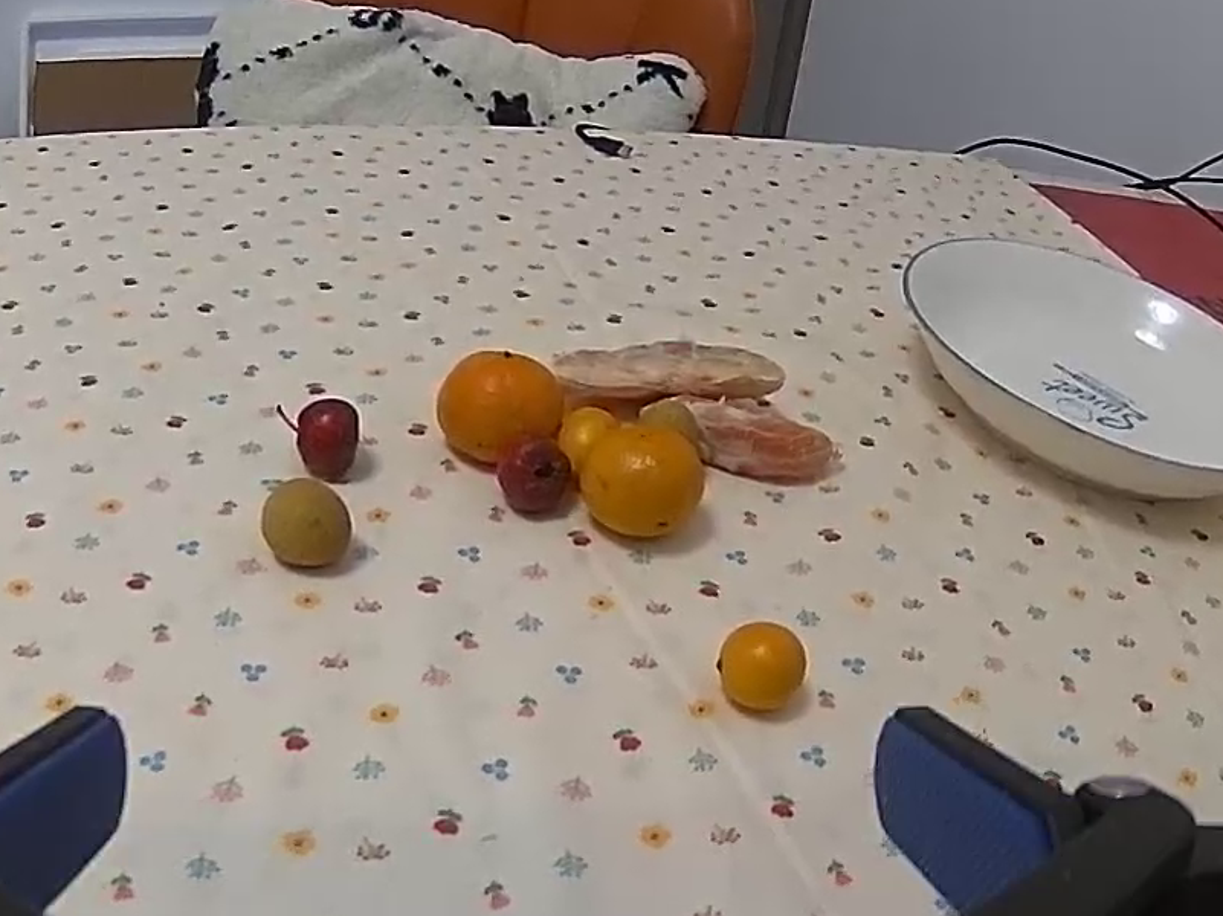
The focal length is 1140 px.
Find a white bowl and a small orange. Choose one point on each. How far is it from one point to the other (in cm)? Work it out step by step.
White bowl: at (1092, 368), depth ≈ 51.8 cm
Small orange: at (642, 478), depth ≈ 36.6 cm
Gap in the image plane ≈ 25.5 cm
Depth gap = 51.8 - 36.6 = 15.2 cm
Total distance = sqrt(gap in the image plane^2 + depth gap^2) = sqrt(25.5^2 + 15.2^2) = 29.7 cm
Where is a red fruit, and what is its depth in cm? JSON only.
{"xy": [532, 470], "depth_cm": 37.9}
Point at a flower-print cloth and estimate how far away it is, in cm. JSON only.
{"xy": [455, 774], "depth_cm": 29.1}
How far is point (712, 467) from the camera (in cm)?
42.2
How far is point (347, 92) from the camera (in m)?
1.018
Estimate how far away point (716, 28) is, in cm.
104.4
